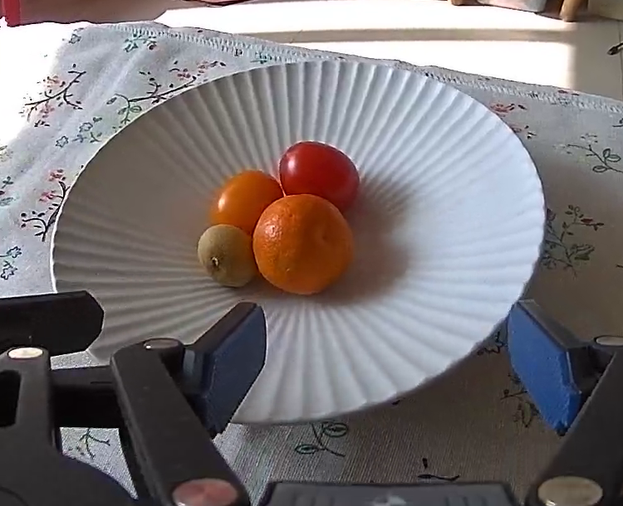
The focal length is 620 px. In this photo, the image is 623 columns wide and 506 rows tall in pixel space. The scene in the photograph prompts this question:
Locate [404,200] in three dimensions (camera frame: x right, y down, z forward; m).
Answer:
(0.042, -0.024, 0.279)

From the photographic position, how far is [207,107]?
0.314 m

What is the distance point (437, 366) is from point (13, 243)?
232 millimetres

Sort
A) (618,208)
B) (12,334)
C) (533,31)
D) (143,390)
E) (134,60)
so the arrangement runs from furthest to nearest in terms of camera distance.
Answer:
1. (533,31)
2. (134,60)
3. (618,208)
4. (12,334)
5. (143,390)

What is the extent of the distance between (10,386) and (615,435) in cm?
8.3

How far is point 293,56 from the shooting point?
39.3cm

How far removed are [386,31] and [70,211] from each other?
0.920 meters

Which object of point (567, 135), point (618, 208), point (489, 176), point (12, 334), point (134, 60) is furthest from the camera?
point (134, 60)

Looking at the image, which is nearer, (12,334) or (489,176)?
(12,334)

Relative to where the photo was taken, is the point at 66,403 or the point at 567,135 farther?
the point at 567,135

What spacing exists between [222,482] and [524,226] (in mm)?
190

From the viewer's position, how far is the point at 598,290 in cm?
25.3

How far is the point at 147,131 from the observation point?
0.300 m

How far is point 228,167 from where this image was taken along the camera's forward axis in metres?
0.304

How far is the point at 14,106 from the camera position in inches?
15.39

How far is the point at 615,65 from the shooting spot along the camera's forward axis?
3.015 feet

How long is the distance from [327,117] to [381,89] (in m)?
0.031

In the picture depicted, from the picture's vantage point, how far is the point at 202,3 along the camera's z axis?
1.222 metres

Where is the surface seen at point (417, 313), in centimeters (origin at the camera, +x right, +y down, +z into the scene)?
(3.9, 2.3, 22.6)

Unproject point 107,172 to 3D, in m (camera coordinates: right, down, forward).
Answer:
(-0.098, -0.036, 0.282)

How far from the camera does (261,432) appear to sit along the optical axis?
0.224 metres

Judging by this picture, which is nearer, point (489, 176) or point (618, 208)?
point (489, 176)
